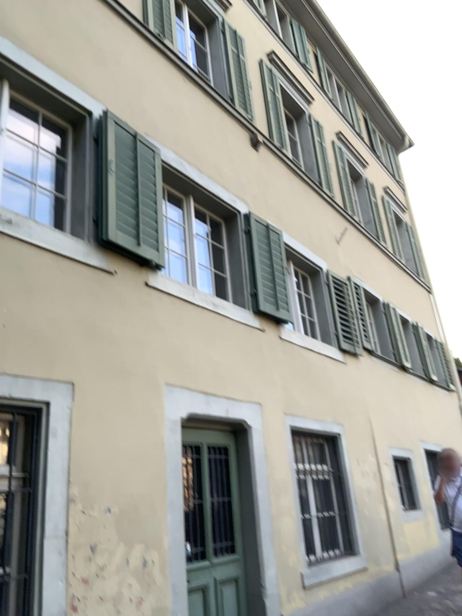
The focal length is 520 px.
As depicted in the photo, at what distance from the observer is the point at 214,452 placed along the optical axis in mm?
4676

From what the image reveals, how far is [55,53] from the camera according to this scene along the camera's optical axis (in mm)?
4285

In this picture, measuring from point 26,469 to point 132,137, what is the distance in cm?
286

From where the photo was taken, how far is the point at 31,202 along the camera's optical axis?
12.5ft

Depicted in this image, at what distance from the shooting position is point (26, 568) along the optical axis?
295cm

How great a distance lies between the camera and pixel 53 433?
3174 millimetres

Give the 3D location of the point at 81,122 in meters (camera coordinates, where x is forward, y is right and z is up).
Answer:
(4.48, -1.30, 1.59)

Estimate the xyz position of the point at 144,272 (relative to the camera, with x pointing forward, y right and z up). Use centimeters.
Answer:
(426, -72, 28)

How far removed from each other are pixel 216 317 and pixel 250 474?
4.89 ft

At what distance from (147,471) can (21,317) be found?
4.57 feet

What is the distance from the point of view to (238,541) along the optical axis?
459cm

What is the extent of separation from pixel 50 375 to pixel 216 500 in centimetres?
205

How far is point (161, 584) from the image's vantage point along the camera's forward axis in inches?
138

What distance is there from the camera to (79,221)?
158 inches

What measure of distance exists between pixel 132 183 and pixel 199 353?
158 cm

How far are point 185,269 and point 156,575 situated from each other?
2.53m

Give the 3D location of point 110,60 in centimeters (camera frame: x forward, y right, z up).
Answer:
(467, -109, 222)

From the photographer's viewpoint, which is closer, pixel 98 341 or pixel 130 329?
pixel 98 341

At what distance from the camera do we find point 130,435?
3.66m
